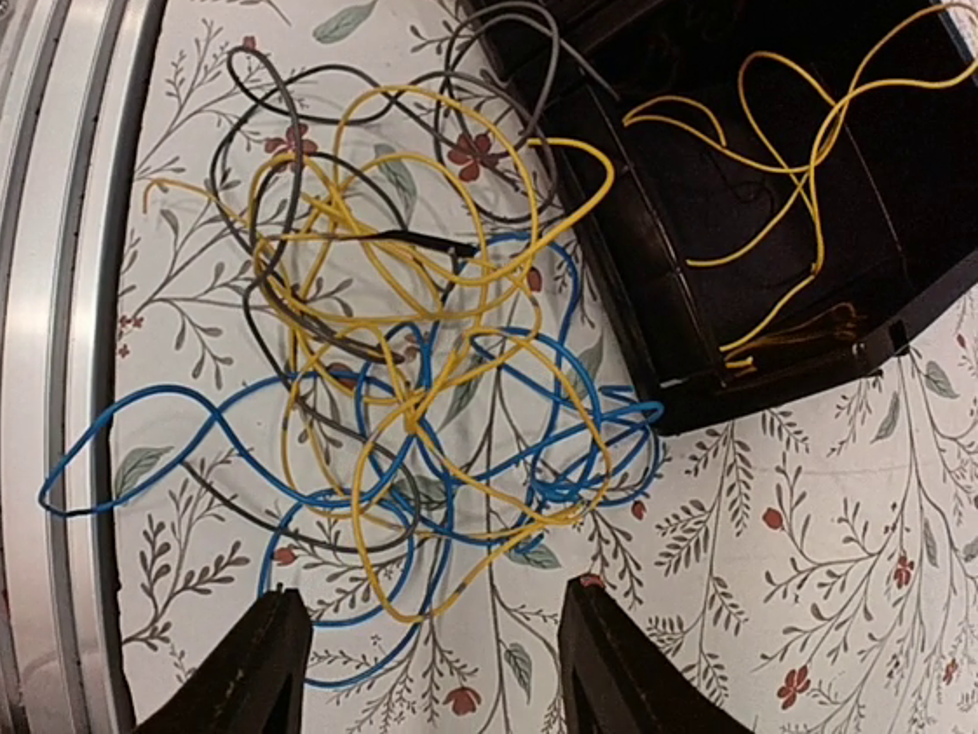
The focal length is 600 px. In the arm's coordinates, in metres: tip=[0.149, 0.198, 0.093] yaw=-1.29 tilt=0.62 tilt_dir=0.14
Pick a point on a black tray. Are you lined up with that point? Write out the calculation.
Black tray: pixel (898, 185)
Where the gripper would land if lowered straight down: (401, 525)
Error right in the image ≈ 0.217 m
Error up in the image ≈ 0.120 m
Image right, in the arm's axes = (cos(yaw), sin(yaw)) = (cos(-1.29), sin(-1.29)) = (0.277, -0.961)
Image up, in the arm's axes = (-sin(yaw), cos(yaw)) = (0.961, 0.277)
Move = error right · image right + error up · image up = 0.217 · (0.277, -0.961) + 0.120 · (0.961, 0.277) = (0.175, -0.175) m
New position = tip + move = (0.149, 0.198) + (0.175, -0.175) = (0.324, 0.023) m
Distance to move = √(0.175² + (-0.175)²) = 0.247 m
Lined up (within 0.02 m)? 0.247 ≥ 0.02, so no
